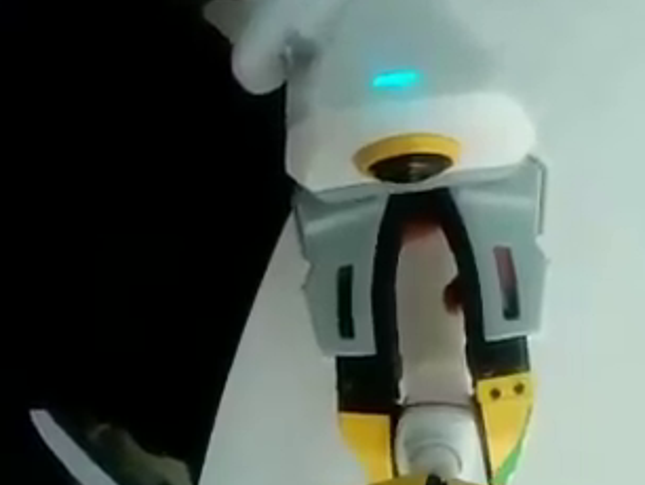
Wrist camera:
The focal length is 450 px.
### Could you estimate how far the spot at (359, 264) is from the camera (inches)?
6.3 inches

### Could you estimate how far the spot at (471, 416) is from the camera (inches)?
5.4 inches

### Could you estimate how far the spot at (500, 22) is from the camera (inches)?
8.9 inches

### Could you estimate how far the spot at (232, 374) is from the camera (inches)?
10.0 inches

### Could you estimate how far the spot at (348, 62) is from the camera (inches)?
3.8 inches

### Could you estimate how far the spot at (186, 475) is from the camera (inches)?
11.7 inches

